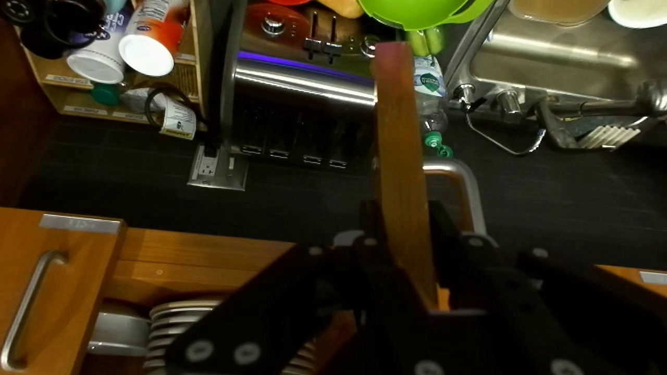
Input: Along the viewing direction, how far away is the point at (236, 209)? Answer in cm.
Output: 80.0 centimeters.
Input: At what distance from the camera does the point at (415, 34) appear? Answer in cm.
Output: 69.5 centimeters.
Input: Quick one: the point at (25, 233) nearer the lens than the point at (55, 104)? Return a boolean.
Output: True
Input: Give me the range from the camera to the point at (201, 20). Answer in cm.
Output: 69.8 centimeters.
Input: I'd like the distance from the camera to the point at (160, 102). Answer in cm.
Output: 71.0 centimeters.
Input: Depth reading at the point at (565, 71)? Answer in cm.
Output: 96.1 centimeters.
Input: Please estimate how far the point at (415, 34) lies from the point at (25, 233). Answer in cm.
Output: 64.2 centimeters.
